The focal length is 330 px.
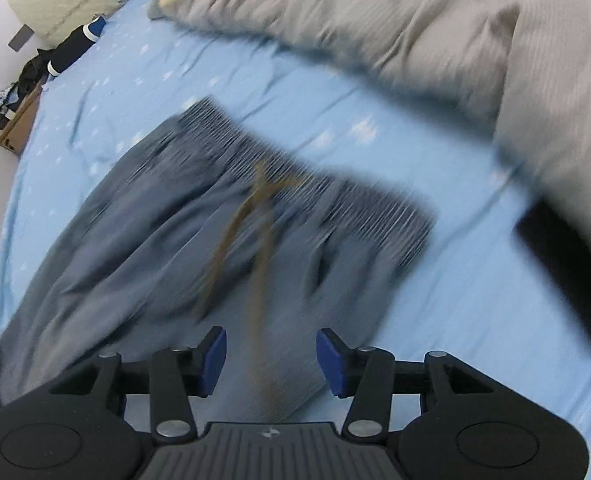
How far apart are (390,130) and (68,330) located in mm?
417

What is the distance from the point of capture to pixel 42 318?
348 millimetres

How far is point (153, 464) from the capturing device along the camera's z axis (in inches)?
1.66

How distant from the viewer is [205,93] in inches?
16.60

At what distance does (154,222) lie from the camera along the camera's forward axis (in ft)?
0.98

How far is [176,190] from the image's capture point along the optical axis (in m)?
0.30

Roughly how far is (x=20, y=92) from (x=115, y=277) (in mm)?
1534

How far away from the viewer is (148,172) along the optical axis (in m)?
0.32

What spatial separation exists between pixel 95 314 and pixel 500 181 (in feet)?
1.33

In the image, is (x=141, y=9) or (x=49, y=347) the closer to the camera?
(x=49, y=347)

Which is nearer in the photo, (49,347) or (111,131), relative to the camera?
(49,347)

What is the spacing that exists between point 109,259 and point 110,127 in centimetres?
34.4

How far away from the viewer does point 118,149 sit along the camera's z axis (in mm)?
458

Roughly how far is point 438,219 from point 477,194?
0.141 feet

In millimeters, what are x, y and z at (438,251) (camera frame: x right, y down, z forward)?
(110, 8, 231)

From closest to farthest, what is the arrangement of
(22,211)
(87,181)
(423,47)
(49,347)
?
(423,47) → (49,347) → (87,181) → (22,211)

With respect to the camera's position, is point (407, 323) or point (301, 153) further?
point (301, 153)

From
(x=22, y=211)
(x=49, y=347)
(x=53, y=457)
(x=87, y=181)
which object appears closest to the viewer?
(x=53, y=457)

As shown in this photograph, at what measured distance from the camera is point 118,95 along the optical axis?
1.834 feet

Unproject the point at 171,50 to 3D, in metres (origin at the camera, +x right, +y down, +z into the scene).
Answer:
(-0.244, -0.393, 0.545)

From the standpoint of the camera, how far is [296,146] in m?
0.32

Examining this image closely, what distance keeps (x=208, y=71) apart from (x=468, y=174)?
402 mm

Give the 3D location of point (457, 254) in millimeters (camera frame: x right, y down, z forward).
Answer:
(124, 10, 225)
